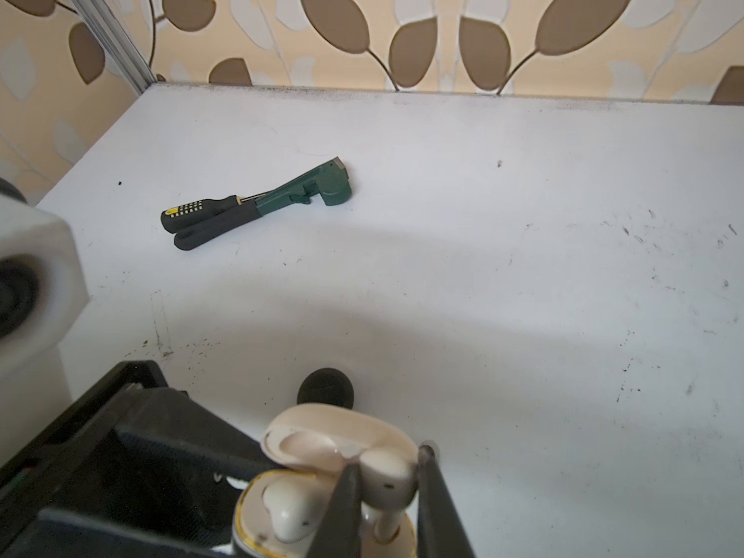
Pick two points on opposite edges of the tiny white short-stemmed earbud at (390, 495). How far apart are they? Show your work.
Physical size ≈ 2.5 cm
Edge pixels: (386, 449), (394, 536)
Size in pixels = √((394 − 386)² + (536 − 449)²) = 87 px
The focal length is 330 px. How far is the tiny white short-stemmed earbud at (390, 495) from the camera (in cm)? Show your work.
Depth = focal length × physical size / size in pixels = 330 × 2.5 / 87 = 9.5 cm
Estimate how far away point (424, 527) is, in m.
0.070
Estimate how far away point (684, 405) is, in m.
0.265
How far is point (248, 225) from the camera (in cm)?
41.8
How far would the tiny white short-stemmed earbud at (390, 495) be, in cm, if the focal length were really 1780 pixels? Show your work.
Depth = focal length × physical size / size in pixels = 1780 × 2.5 / 87 = 51.1 cm
